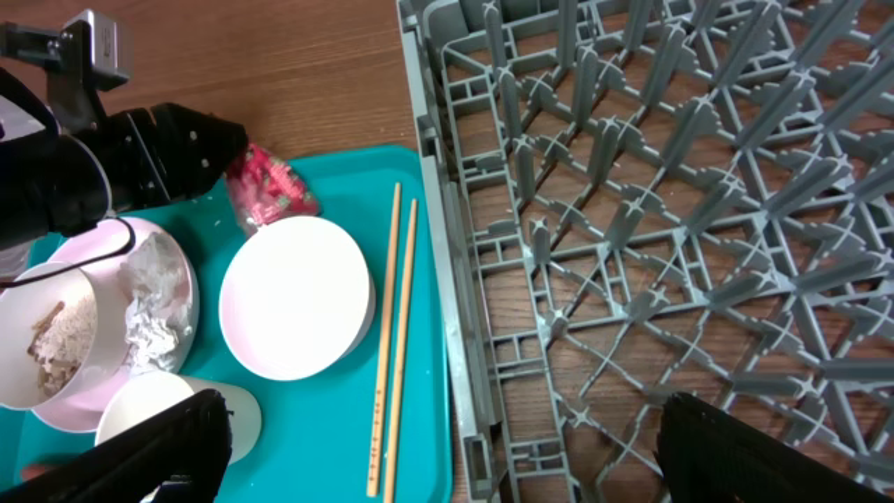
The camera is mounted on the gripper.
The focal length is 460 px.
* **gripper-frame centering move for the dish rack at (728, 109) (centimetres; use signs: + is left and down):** (-21, -3)
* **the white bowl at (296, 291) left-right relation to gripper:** left
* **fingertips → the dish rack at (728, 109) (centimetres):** 34
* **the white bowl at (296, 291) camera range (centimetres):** 37
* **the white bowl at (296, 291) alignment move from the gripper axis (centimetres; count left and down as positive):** (+12, +11)
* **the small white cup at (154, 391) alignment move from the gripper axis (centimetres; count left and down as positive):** (+19, +14)
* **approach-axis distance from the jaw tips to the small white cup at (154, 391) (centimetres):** 16
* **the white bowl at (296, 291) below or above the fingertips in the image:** above
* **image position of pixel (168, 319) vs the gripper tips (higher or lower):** higher
